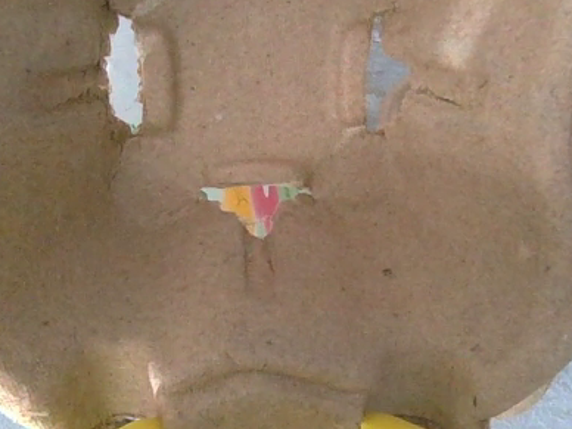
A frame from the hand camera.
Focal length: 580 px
d(the surface at <375, 385>, the surface at <503, 282>) (mm):
25
d(the surface at <90, 233>, the surface at <165, 21>) (mm):
38
d(the surface at <241, 204>, the surface at <406, 395>) (mm):
44
the surface at <406, 395> camera range (mm):
92
the surface at <90, 233> depth (from camera) (mm):
96
